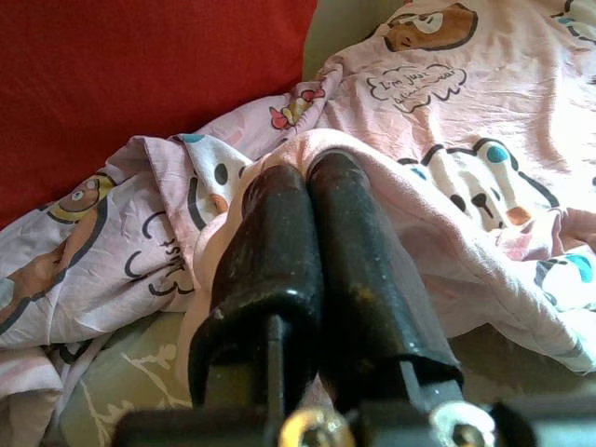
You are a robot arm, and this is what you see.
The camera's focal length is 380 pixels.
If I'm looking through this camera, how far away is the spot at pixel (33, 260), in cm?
39.2 cm

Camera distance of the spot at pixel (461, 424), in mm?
55 mm

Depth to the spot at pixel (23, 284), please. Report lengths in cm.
37.6 cm

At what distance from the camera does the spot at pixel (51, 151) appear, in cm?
41.2 cm

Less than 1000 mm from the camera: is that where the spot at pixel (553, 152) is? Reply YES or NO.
YES

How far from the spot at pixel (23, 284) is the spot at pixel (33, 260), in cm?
2.8 cm

